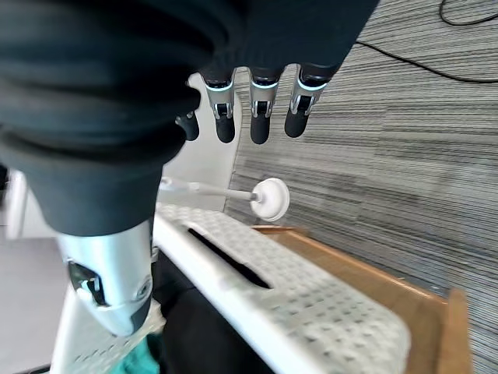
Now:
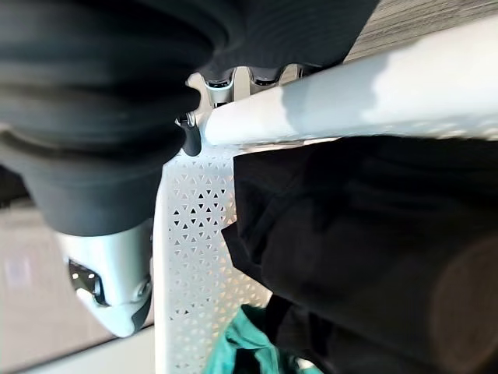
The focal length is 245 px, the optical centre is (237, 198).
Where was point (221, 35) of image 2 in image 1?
on the gripper
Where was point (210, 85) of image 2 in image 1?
on the gripper
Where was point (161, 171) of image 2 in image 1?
on the gripper
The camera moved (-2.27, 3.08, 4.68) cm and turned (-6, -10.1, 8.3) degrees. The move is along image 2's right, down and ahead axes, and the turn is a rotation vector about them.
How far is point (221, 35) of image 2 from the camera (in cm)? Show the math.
In image 1: it moves with the camera, so can't triangulate
Estimated depth ≈ 5.8 cm
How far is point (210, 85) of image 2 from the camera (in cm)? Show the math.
In image 1: it moves with the camera, so can't triangulate
Estimated depth ≈ 11.9 cm
